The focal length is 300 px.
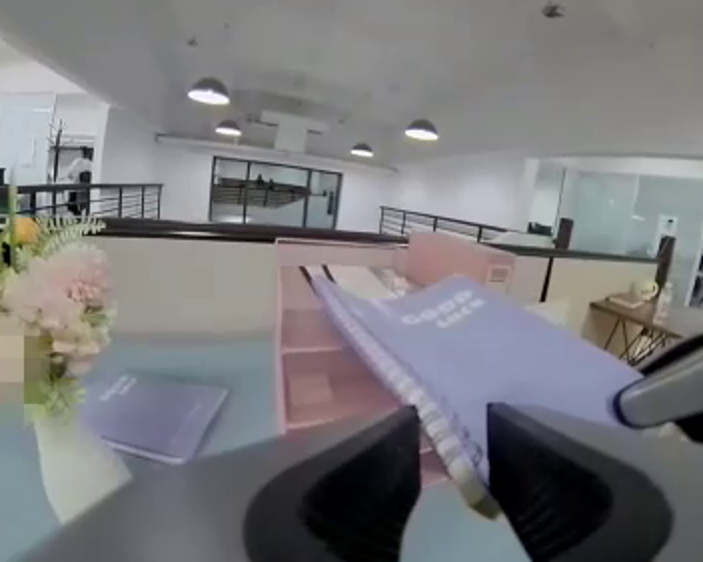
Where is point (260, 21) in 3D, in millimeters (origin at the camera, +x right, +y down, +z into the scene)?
(-1408, -3302, 3235)

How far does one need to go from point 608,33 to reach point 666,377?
4.270m

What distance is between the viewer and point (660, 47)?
1570 millimetres

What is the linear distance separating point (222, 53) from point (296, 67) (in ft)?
3.908

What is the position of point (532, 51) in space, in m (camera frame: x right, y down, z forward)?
(2.157, -3.038, 2.756)

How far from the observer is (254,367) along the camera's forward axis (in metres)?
0.660

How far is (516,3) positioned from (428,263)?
3.656 meters

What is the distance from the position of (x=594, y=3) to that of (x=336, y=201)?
565.7 centimetres

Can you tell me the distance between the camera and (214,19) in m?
3.156

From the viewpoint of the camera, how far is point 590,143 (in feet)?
8.628

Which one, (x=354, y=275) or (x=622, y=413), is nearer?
(x=622, y=413)

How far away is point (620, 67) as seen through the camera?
2.049 meters

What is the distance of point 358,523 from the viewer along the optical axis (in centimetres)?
7.2

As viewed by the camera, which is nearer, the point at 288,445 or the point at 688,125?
the point at 288,445

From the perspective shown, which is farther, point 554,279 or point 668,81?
point 668,81

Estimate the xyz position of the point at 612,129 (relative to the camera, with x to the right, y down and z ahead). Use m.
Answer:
(2.914, -1.797, 2.333)

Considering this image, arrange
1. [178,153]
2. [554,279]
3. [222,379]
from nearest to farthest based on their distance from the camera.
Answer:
[222,379] < [554,279] < [178,153]

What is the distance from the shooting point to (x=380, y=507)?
0.259 ft

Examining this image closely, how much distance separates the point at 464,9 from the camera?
2454 mm

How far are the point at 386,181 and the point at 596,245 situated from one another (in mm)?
4559

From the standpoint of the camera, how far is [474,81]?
3.872m

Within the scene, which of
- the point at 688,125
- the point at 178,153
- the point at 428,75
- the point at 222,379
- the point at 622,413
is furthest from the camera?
the point at 178,153

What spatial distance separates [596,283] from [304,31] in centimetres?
452.9
